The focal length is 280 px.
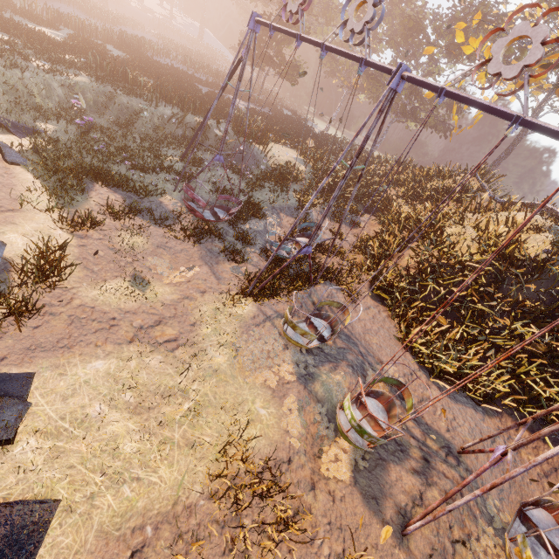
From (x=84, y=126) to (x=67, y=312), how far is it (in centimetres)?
1019

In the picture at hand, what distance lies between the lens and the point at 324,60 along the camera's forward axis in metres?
46.9

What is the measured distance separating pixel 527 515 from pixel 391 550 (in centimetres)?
356

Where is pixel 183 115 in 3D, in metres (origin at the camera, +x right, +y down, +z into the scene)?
(-5.38, -9.22, 15.73)

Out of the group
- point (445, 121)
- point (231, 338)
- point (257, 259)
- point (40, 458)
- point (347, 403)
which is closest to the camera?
point (40, 458)

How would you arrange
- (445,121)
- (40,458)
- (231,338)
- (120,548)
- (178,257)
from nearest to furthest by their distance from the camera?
1. (120,548)
2. (40,458)
3. (231,338)
4. (178,257)
5. (445,121)

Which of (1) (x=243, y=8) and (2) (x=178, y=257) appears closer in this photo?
(2) (x=178, y=257)

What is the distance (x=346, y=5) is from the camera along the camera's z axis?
6.45m

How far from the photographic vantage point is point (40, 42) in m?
16.4

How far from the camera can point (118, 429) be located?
448 cm

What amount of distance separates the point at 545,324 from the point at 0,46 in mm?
24967

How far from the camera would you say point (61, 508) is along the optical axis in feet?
11.8

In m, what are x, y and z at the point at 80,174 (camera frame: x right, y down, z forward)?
(-6.78, -3.59, 9.54)

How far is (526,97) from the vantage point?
4258mm

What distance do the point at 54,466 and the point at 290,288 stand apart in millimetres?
6672

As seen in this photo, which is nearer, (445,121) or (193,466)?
(193,466)

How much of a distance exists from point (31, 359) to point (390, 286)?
1092 centimetres

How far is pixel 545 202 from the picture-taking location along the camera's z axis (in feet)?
13.6

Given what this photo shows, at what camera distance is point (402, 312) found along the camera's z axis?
1041cm

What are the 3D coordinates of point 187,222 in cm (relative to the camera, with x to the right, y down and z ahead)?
(-331, -206, 1005)

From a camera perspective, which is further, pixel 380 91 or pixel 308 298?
pixel 380 91

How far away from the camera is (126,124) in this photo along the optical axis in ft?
46.7

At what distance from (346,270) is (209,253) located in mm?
5446
